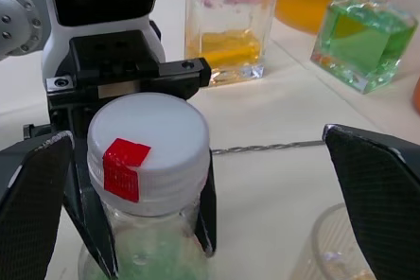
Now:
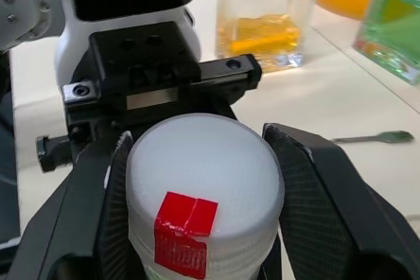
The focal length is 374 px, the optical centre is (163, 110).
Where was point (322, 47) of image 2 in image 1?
[282, 60]
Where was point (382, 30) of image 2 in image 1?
[336, 45]
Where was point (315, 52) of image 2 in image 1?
[276, 64]
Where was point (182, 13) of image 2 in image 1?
[147, 24]
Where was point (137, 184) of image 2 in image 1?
moved
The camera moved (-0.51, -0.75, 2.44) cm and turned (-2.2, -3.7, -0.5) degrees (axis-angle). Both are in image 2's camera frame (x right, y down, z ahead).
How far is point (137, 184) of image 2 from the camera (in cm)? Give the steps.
In image 1: it moved, so can't triangulate
Estimated depth: about 8.3 cm
